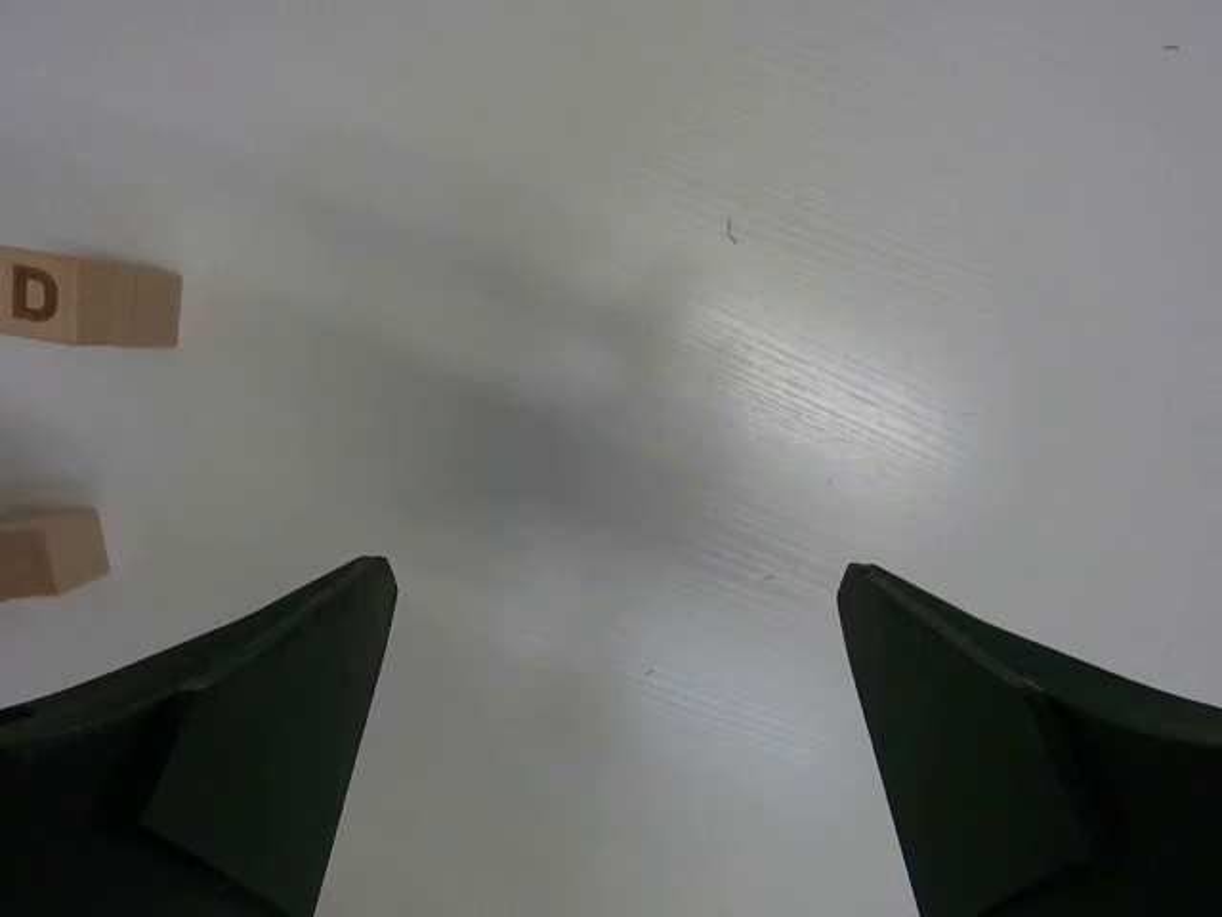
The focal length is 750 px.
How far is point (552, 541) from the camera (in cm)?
32.5
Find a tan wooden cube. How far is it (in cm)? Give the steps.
Pixel: (58, 297)
Endpoints: (82, 344), (93, 260)
Size in pixels = √((93 - 82)² + (344 - 260)²) = 85 px
Actual size ≈ 2.9 cm
Depth = focal length × actual size / size in pixels = 750 × 2.9 / 85 = 25.6 cm
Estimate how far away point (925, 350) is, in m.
0.307
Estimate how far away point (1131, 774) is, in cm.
6.4
